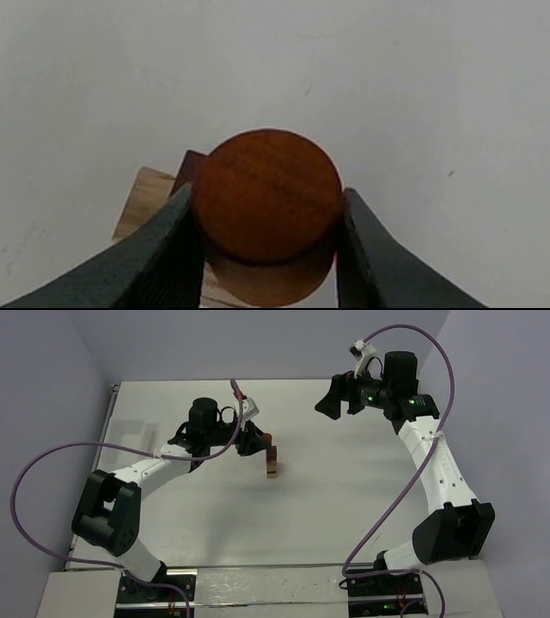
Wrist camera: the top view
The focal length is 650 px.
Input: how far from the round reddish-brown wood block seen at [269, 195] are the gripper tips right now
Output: 0.9 inches.
